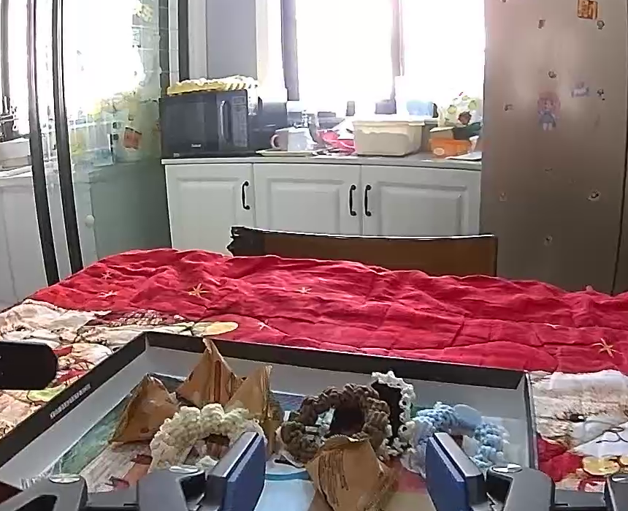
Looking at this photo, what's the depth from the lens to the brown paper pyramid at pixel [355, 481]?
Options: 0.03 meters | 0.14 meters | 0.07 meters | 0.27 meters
0.27 meters
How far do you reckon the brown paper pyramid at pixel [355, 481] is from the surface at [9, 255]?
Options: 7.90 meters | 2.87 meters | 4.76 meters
2.87 meters
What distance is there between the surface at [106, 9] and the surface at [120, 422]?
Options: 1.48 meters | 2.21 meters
2.21 meters
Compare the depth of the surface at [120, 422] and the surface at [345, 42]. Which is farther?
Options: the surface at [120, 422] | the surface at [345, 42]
the surface at [345, 42]
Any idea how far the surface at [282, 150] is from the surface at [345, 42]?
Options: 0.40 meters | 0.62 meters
0.62 meters
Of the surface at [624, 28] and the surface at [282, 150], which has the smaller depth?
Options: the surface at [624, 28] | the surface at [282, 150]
the surface at [624, 28]
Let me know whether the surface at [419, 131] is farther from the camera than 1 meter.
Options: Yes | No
Yes
